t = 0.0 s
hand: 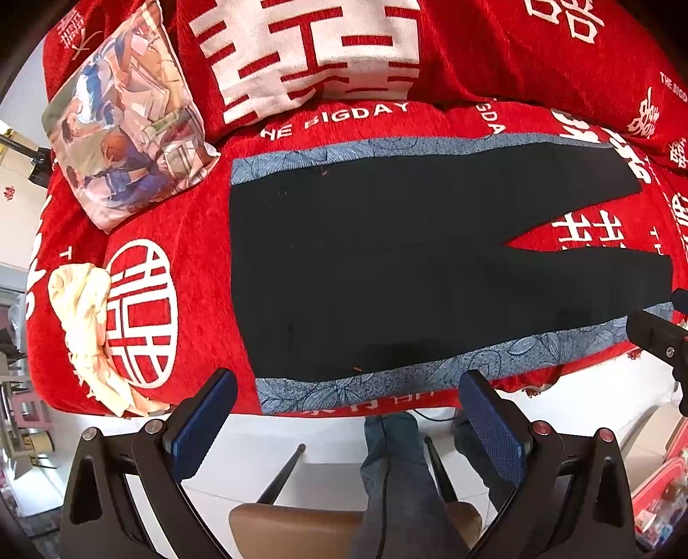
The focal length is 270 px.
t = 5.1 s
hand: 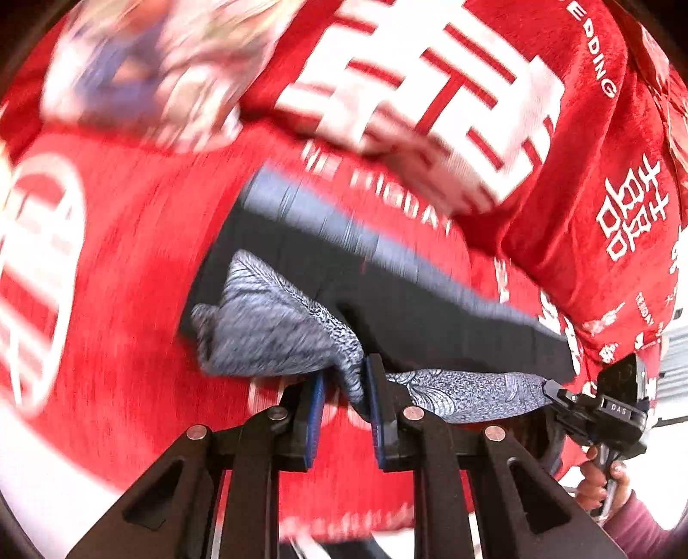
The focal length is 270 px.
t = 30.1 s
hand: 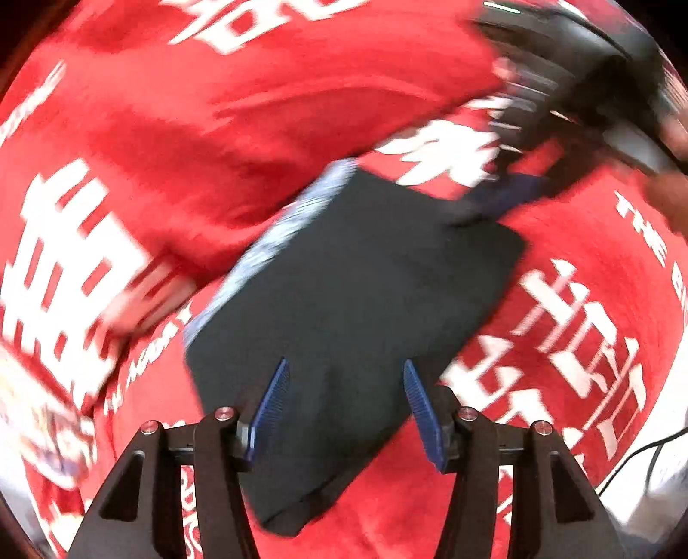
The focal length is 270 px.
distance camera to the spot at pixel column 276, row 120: 26 cm.
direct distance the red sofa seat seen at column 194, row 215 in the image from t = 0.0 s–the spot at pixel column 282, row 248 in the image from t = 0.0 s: 17 cm.
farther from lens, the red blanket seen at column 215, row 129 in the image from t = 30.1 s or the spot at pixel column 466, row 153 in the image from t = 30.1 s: The spot at pixel column 466, row 153 in the image from t = 30.1 s.
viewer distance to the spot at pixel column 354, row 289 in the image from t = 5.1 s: 26 cm.
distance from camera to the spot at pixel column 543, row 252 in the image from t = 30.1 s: 20 cm.
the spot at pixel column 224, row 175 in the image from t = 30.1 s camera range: 28 cm.
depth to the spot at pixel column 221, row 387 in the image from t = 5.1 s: 18 cm.
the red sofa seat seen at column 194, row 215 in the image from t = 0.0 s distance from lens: 35 cm.
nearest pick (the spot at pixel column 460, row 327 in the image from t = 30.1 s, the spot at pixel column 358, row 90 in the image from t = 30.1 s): The spot at pixel column 460, row 327 in the image from t = 30.1 s.
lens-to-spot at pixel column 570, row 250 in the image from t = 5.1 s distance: 35 cm.
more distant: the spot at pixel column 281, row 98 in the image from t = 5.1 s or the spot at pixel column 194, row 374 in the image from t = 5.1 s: The spot at pixel column 281, row 98 in the image from t = 5.1 s.
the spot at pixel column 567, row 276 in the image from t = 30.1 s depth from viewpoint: 18 cm.
